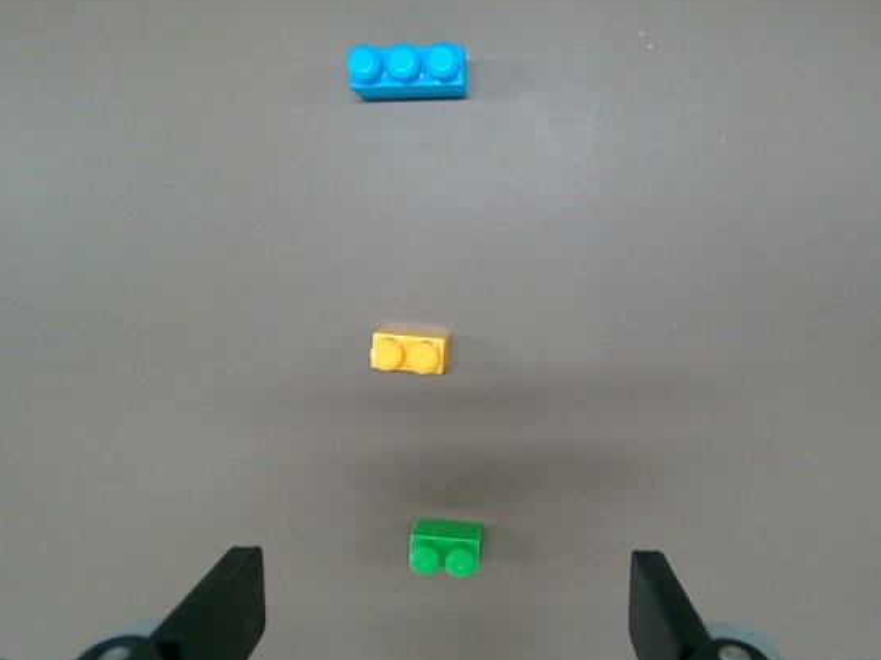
the green brick at (439,543) grip opening - 4.1 cm
the yellow block at (399,350) measured width - 3.7 cm
width (the blue three-stud brick at (404,73)) - 4.4 cm
the yellow block at (399,350) overall length - 6.2 cm
depth reading for the yellow block at (399,350) - 52.9 cm
